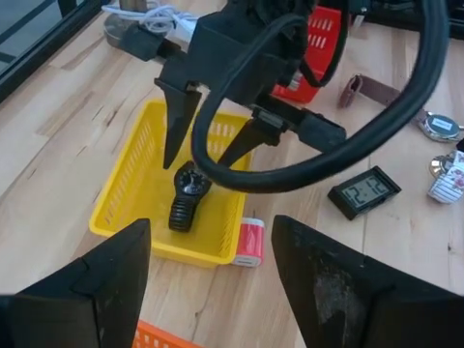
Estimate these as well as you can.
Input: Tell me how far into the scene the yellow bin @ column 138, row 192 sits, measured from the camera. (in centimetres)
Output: about 31.5 cm
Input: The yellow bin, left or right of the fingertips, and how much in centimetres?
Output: left by 5.9 cm
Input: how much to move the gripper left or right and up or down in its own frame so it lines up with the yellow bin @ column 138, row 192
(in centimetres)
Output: left by 5.9 cm and down by 6.7 cm
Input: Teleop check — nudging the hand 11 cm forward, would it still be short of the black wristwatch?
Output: yes
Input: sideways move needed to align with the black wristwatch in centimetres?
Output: left by 0.6 cm
